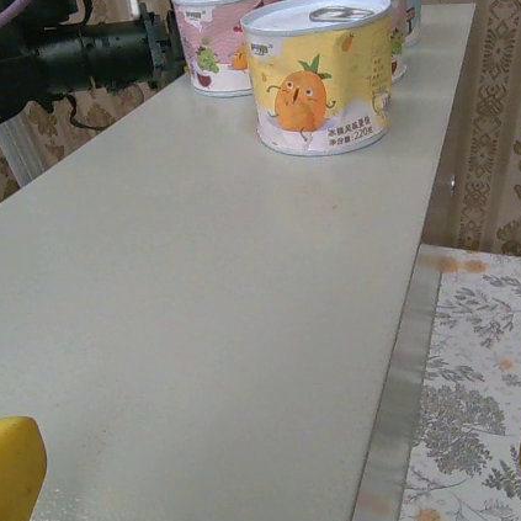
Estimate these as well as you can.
Prompt: With x increasing rightward in the image, would sorting the list [the pink can at (218, 32), the orange-labelled can at (317, 75)] by descending x leave it unchanged?
Response: no

Prompt: After turning the image a quarter turn clockwise, would the orange-labelled can at (317, 75) sit below or above the pink can at (218, 32)?
Response: below

